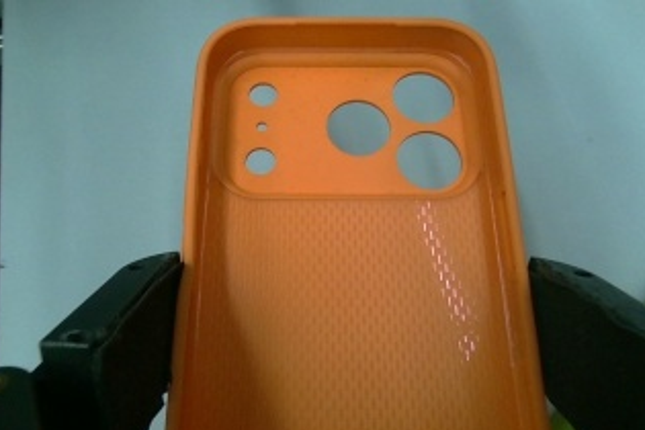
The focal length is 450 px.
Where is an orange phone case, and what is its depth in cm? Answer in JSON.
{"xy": [357, 383], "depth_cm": 8.3}
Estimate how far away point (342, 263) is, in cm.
9.1
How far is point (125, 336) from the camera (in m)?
0.07
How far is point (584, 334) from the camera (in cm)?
7.1
